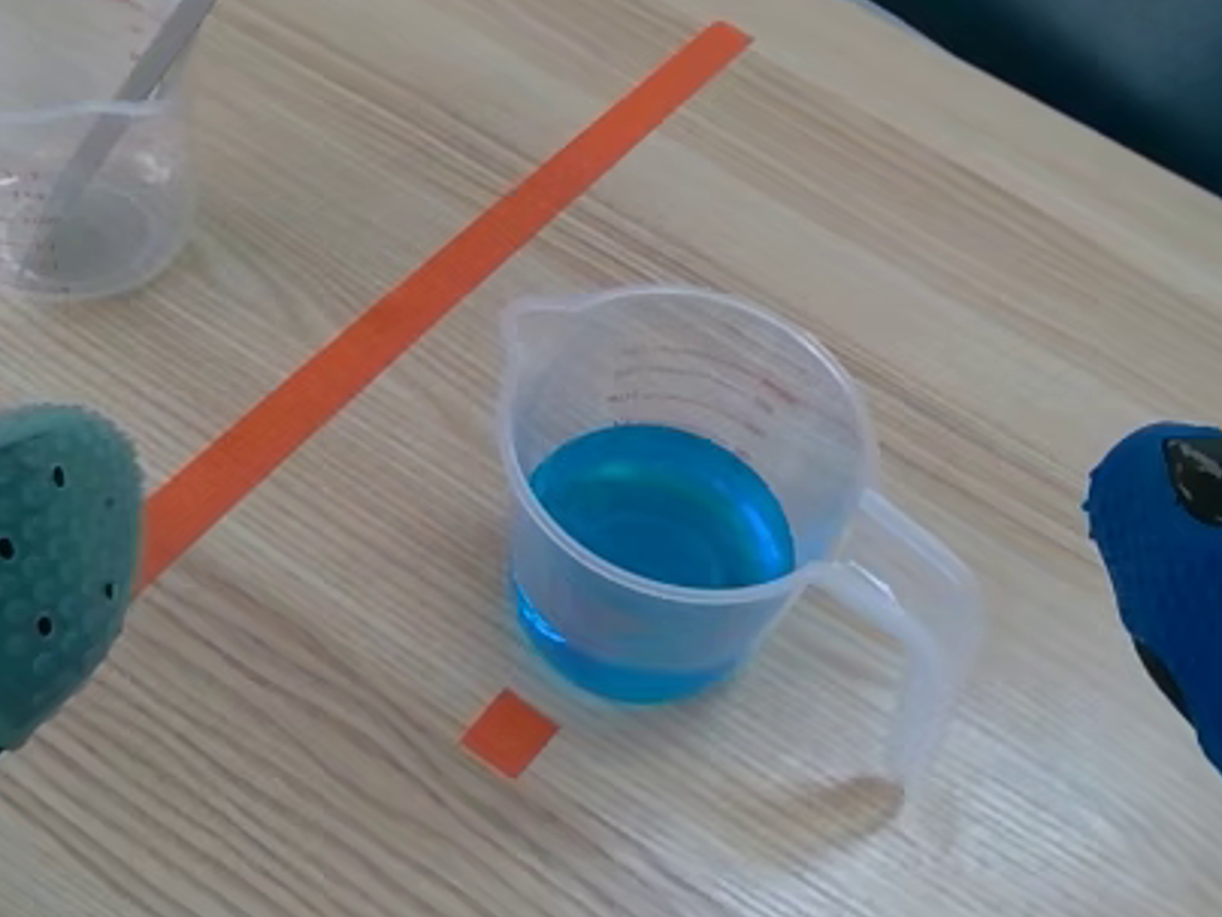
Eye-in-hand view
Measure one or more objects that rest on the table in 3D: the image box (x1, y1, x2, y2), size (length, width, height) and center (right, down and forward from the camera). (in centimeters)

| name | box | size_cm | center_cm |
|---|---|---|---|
| clear plastic measuring cup | [499, 288, 983, 784] | [14.2, 8.8, 8.8] | [3.5, 2.4, 32.4] |

